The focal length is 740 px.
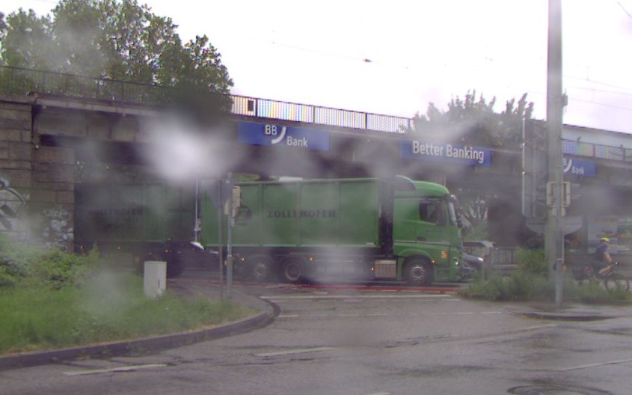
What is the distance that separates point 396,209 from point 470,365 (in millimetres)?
17726

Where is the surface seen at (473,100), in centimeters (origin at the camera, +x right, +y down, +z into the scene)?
(1461, -878, 7368)

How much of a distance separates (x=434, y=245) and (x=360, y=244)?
2.76 m

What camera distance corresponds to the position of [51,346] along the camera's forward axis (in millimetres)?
10209

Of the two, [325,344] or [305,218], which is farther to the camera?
[305,218]

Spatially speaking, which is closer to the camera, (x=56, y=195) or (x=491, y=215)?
(x=56, y=195)

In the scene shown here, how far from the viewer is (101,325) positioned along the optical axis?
11.4 metres

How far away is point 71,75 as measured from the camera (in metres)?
60.1

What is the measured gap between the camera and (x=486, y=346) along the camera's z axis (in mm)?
11361

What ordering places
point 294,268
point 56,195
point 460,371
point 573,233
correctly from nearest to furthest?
point 460,371 → point 56,195 → point 294,268 → point 573,233

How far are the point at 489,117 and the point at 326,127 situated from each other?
38813mm

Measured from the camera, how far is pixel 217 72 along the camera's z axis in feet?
230

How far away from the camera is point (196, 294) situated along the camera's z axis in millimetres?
14549

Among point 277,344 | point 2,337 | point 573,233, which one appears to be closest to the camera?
point 2,337

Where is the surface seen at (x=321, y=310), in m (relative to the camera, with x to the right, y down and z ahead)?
(0.10, 2.51, 17.10)

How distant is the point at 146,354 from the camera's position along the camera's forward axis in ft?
34.0

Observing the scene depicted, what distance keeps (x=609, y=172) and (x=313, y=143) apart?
2592 centimetres

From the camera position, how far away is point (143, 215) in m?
29.9

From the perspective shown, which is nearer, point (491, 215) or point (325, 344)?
point (325, 344)

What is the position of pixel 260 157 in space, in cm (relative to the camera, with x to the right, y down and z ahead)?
(-288, -198, 3787)

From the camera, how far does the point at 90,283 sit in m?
16.9

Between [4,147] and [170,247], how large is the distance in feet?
27.4

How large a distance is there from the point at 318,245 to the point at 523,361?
61.5 feet
